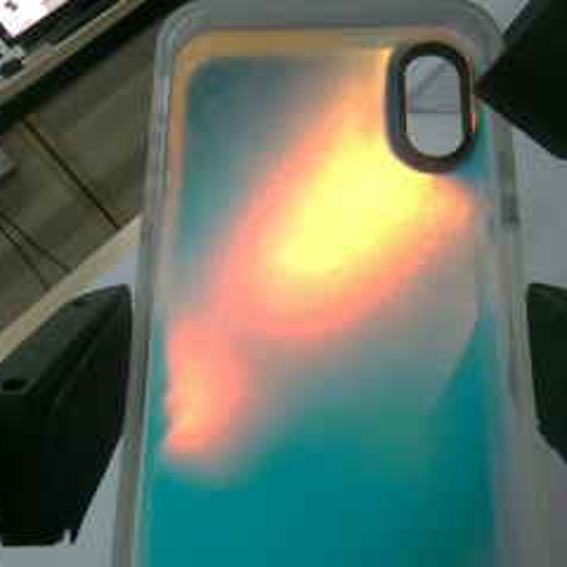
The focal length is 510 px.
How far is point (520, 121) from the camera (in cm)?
9.0
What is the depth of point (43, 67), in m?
1.25
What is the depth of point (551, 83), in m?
0.09
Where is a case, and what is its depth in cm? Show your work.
Pixel: (324, 294)
Endpoints: (138, 283), (520, 283)
Span in pixels = 520 - 138 = 382 px
True span: about 6.8 cm
Depth = focal length * true span / span in pixels = 510 * 6.8 / 382 = 9.1 cm
